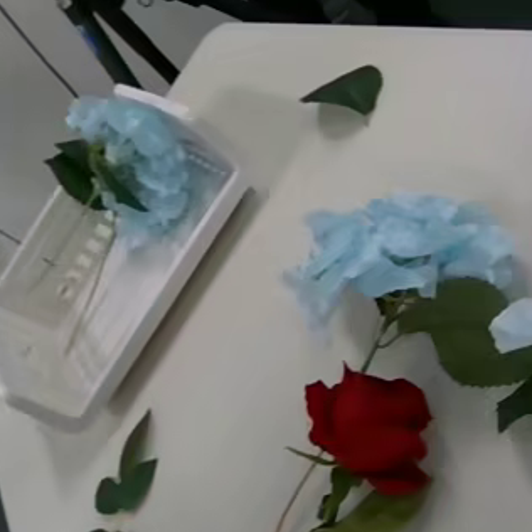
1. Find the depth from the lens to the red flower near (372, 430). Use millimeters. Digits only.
410
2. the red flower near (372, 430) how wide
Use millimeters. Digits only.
69
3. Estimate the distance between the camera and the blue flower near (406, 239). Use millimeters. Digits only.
416
